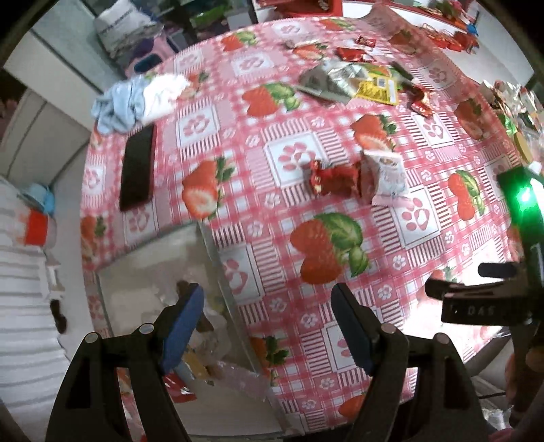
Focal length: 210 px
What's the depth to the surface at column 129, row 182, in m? 0.271 m
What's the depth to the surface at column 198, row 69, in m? 0.306 m
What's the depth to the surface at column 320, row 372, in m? 0.194 m
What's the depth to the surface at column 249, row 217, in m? 0.237 m
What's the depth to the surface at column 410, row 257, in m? 0.200 m
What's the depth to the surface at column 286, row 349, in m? 0.205 m
